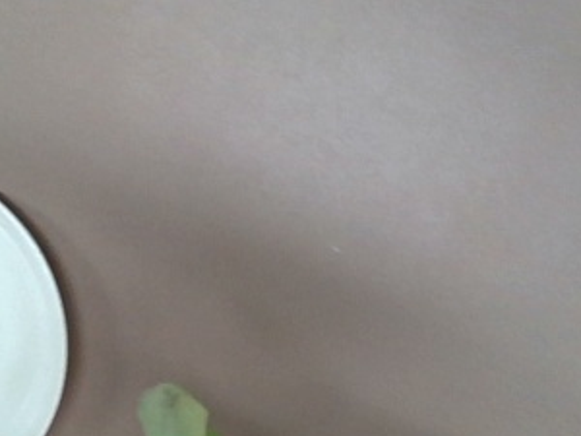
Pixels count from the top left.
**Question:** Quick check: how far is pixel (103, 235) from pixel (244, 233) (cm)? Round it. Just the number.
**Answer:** 8

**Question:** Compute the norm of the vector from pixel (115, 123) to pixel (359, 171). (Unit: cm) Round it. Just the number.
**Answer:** 13

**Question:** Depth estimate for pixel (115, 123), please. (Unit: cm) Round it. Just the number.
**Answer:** 40

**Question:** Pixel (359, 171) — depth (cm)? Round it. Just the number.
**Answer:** 40

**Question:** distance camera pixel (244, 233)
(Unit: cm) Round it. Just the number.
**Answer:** 40

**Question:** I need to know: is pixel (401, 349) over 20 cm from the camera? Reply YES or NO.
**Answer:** YES

